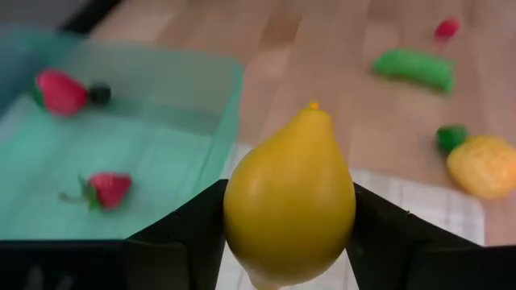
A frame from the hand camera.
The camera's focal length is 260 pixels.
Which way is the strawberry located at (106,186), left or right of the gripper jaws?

left

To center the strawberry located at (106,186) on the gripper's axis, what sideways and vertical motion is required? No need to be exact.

14 centimetres left, 5 centimetres down

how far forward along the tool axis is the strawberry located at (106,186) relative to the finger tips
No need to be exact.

roughly 9 centimetres

